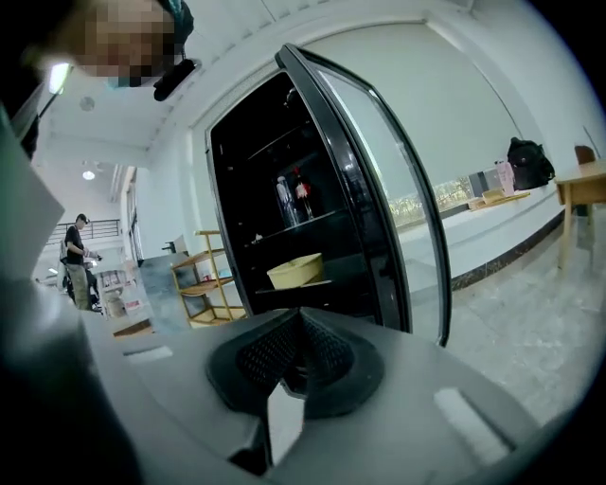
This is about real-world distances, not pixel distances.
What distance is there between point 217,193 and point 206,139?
0.24 metres

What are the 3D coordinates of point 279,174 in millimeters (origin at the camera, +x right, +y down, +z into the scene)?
(-97, -282, 605)

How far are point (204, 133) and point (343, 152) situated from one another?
53.3 cm

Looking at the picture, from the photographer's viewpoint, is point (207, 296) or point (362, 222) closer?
point (362, 222)

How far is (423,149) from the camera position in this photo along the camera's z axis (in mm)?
709

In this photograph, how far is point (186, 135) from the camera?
1455 millimetres

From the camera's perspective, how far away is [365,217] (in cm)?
20.4

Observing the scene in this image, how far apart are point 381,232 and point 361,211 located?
0.04 meters

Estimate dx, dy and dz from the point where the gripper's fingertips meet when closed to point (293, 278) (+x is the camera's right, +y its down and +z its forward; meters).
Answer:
(-0.014, 0.047, 0.241)

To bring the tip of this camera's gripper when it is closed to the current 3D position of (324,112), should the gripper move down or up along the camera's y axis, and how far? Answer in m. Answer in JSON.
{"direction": "up", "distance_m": 0.276}

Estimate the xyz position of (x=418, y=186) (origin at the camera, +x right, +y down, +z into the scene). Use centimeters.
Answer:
(38.5, -17.1, 38.1)

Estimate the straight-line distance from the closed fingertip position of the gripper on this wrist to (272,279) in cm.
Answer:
28.4

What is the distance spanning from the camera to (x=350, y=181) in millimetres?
207

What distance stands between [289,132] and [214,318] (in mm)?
1697

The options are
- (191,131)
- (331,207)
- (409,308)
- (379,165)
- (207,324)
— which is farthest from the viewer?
(191,131)

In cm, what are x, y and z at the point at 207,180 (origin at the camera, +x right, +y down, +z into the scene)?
(-106.4, -65.3, 139.7)

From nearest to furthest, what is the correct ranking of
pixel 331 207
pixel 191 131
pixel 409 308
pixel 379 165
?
pixel 409 308 → pixel 331 207 → pixel 379 165 → pixel 191 131

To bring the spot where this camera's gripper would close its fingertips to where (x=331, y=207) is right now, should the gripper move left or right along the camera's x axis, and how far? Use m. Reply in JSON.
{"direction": "right", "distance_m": 0.128}

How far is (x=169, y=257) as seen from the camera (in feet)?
3.56

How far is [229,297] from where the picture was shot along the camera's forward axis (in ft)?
3.94

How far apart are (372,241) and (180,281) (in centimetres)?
162.9

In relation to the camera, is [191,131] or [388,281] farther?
[191,131]

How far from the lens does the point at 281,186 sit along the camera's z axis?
0.56 metres

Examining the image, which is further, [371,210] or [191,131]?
[191,131]

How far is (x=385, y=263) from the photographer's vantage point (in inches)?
7.75

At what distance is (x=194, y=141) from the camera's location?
1.49 metres

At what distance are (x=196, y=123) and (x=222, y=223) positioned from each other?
2.38 meters
